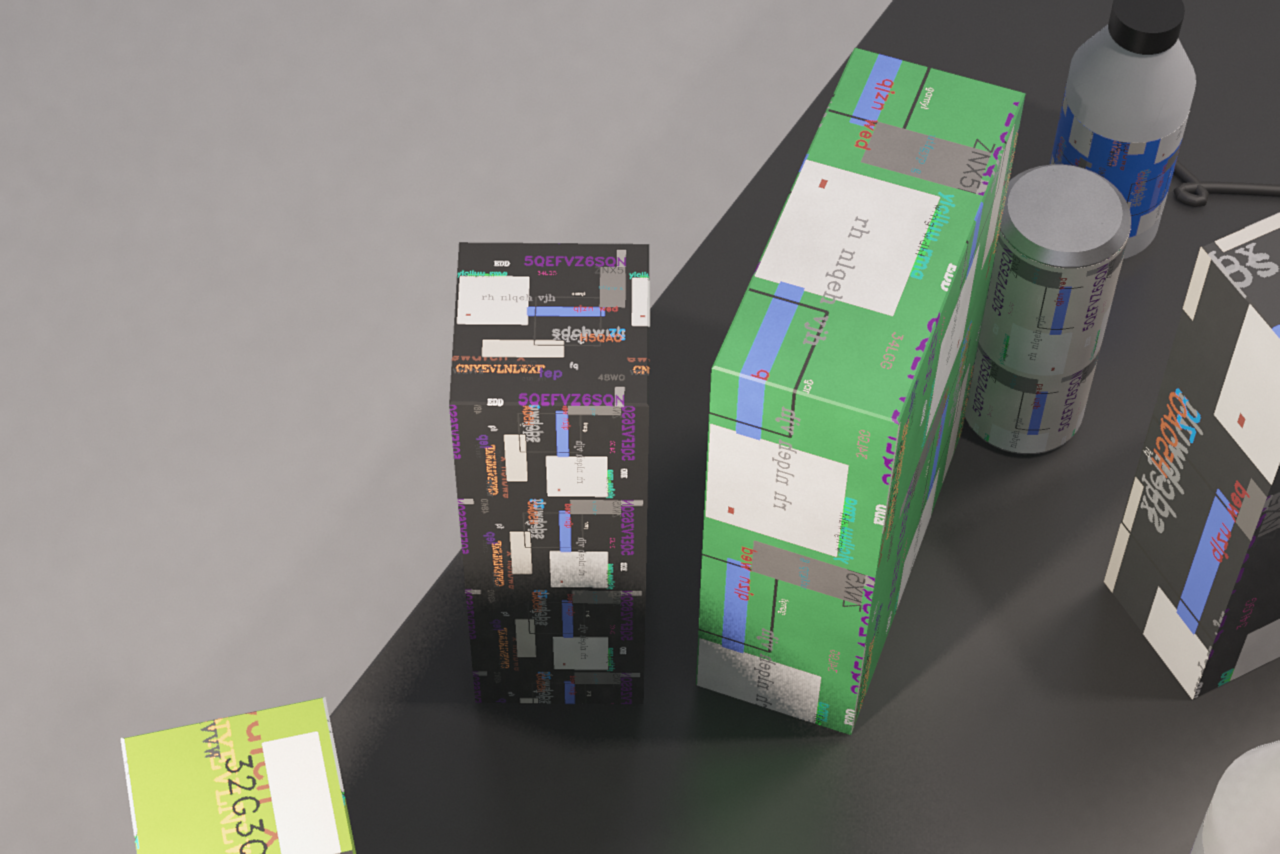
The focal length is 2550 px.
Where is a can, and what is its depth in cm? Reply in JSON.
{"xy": [1046, 307], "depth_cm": 101.1}
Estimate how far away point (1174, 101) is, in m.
1.09
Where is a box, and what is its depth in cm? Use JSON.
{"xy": [848, 385], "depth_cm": 85.2}
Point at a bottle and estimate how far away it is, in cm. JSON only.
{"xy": [1130, 108], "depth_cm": 108.3}
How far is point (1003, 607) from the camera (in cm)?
105.1
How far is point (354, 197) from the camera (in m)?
2.07
